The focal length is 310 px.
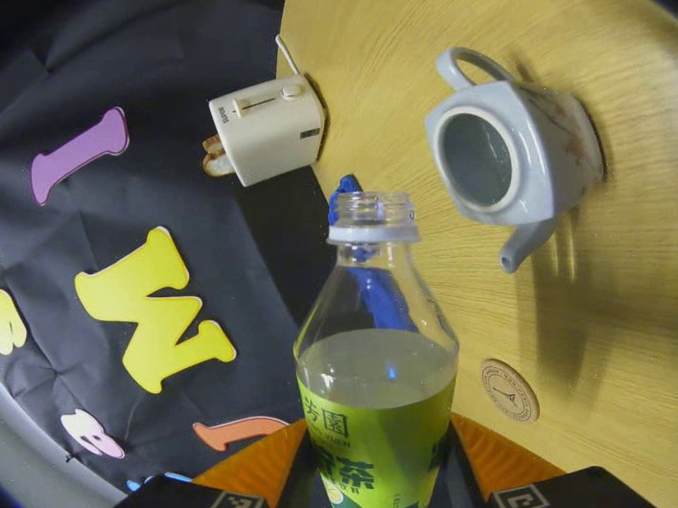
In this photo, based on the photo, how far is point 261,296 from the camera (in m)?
0.612

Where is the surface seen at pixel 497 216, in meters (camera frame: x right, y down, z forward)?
(0.057, -0.017, 0.101)

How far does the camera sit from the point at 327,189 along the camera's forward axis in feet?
1.934

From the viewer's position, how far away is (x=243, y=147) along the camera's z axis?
1.248 ft

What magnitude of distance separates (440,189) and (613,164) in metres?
0.153

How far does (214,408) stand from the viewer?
1.964ft

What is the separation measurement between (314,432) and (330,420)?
0.017 metres

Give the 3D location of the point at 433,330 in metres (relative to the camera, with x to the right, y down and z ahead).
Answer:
(0.030, 0.027, 0.091)

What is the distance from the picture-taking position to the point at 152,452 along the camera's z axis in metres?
0.573

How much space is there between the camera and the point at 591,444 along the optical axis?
0.132 meters

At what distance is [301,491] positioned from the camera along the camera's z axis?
2.92 inches

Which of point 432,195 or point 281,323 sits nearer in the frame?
point 432,195

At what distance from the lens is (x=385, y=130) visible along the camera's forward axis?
10.60 inches

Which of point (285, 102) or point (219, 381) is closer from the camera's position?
point (285, 102)

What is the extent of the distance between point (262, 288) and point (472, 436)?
563 mm

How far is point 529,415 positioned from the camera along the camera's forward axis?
214mm

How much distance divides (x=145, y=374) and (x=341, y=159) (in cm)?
67.0

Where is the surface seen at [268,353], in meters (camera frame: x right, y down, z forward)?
(-0.157, 0.236, 0.613)

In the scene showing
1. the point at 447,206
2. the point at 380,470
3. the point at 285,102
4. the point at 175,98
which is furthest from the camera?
the point at 175,98

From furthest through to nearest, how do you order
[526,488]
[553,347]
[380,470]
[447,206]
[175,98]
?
1. [175,98]
2. [447,206]
3. [553,347]
4. [380,470]
5. [526,488]

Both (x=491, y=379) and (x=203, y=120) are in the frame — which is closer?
(x=491, y=379)

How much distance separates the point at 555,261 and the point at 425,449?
0.136m

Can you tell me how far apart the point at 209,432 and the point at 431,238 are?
73.5cm
